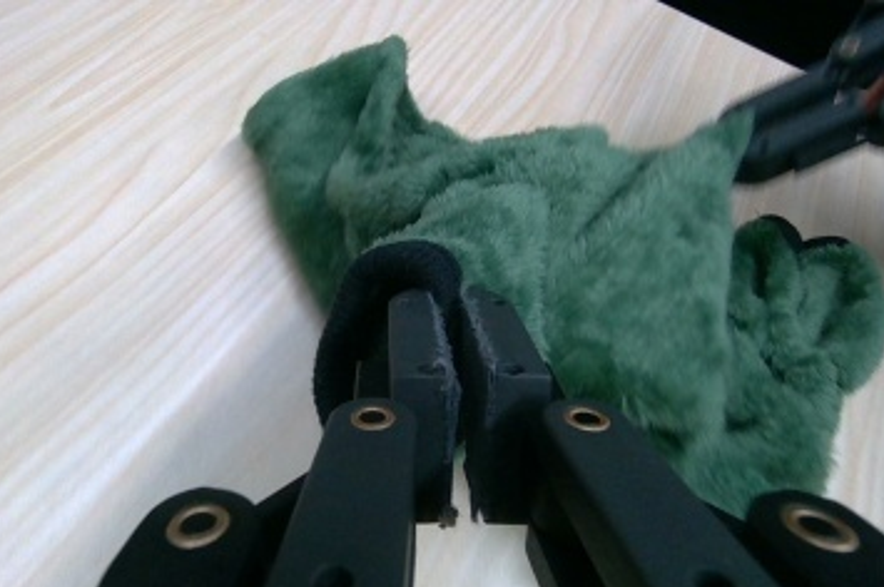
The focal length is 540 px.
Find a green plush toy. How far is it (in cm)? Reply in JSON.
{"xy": [703, 324], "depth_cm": 15.2}
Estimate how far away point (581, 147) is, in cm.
17.1
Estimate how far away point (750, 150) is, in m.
0.181
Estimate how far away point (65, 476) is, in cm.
16.1
